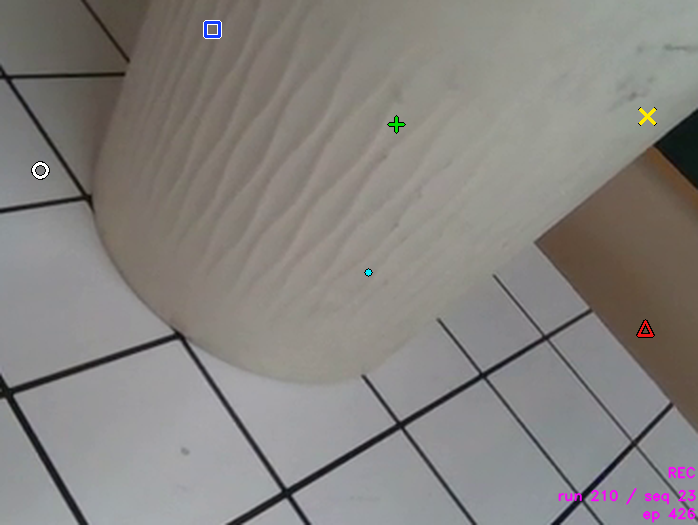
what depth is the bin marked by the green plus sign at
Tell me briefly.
Roughly 11.3 in from the viewpoint.
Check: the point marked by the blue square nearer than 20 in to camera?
Yes.
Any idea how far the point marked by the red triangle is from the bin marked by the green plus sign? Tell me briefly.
Straight line: 19.7 in.
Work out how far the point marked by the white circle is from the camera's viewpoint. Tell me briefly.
The point marked by the white circle sits about 16.3 in away.
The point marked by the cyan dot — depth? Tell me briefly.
It's 13.6 in away.
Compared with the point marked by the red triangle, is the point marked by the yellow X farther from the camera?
No.
